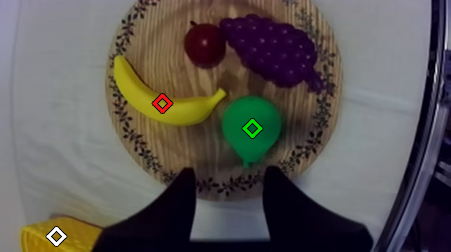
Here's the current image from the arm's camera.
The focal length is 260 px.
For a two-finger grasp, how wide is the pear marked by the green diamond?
0.070 m
